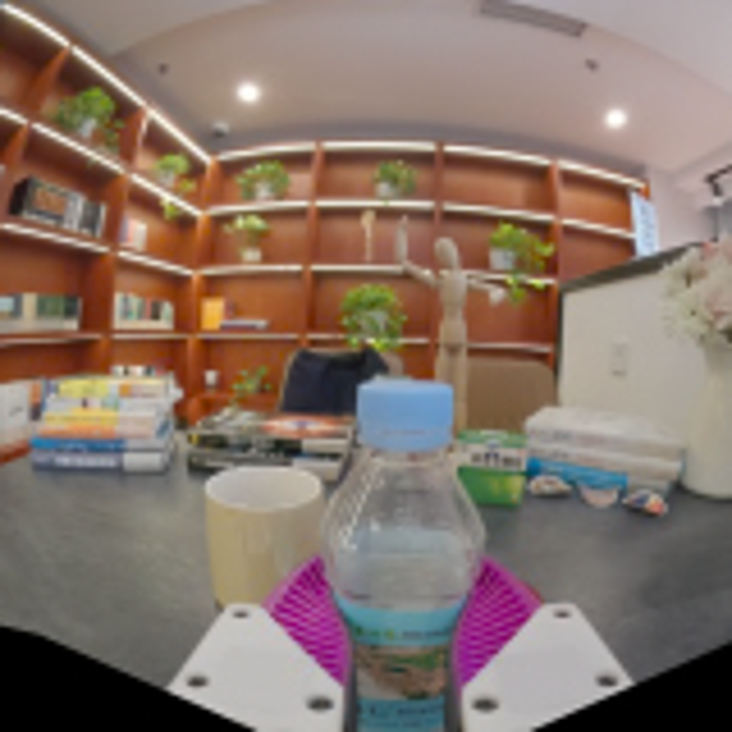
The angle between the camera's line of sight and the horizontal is 4°.
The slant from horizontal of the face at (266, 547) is 87°.
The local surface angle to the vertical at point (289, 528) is 2°.
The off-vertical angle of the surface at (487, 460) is 3°.
